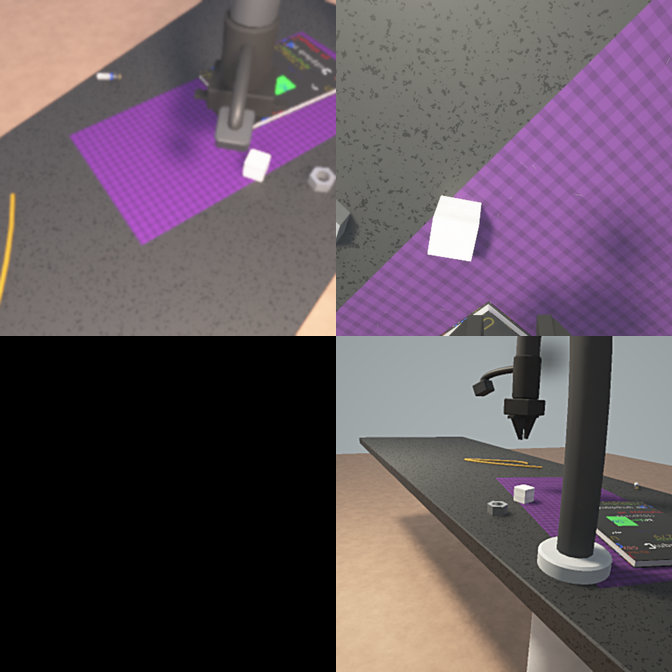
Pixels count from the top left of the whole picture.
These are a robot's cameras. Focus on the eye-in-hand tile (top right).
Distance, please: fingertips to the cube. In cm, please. 10.0 cm.
